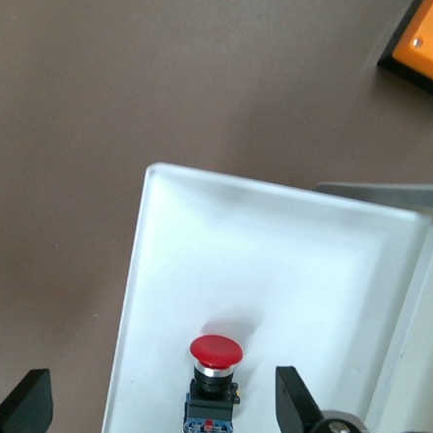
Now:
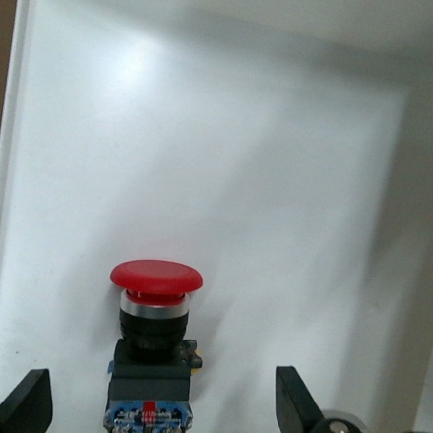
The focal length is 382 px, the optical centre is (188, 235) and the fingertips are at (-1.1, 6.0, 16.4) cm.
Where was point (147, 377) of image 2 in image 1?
[208, 406]
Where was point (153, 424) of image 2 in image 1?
[210, 432]
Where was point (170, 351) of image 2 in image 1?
[222, 393]
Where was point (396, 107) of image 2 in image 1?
[376, 247]
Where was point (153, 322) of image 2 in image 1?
[212, 378]
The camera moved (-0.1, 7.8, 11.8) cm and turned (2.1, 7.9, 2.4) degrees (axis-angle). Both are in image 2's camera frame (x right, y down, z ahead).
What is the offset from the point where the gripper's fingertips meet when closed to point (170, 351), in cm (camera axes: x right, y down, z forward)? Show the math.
Match in image 1: (222, 393)
Lens distortion: small
Without the rotation = (222, 393) rotated by (-2.1, -7.9, -2.4) degrees = (176, 409)
Disparity in y = 409 - 351 = 58 px
Pixels from centre = 409 - 235 = 174 px
Depth = (focal length * move down - pixels from centre * move ahead) / disparity = (382 * 7.8 - 174 * 11.8) / 58 = (2979.6 - 2053.2) / 58 = 926.4 / 58 = 16.0 cm
Right of the camera = (x - centre x) * depth / focal length = (170 - 188) * 16.0 / 382 = -0.8 cm
Down from the camera = (y - centre y) * depth / focal length = (351 - 235) * 16.0 / 382 = 4.9 cm
Offset = (right, down, depth) - fingertips = (-0.8, 4.9, 16.0) - (-1.1, 6.0, 16.4) = (0.3, -1.1, -0.4) cm
If I closed now, would that point be between the fingertips? maybe
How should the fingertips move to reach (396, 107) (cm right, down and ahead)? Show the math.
Match in image 1: (376, 247)
Lens distortion: small
Without the rotation = (376, 247) rotated by (-2.1, -7.9, -2.4) degrees = (315, 254)
Disparity in y = 254 - 107 = 147 px
Pixels from centre = 254 - 235 = 19 px
Depth = (focal length * move down - pixels from centre * move ahead) / disparity = (382 * 7.8 - 19 * 11.8) / 147 = (2979.6 - 224.2) / 147 = 2755.4 / 147 = 18.7 cm
Right of the camera: about 10.3 cm
Down from the camera: about -6.4 cm
Offset = (right, down, depth) - fingertips = (10.3, -6.4, 18.7) - (-1.1, 6.0, 16.4) = (11.4, -12.4, 2.3) cm
If I closed now, would that point be between the fingertips? no
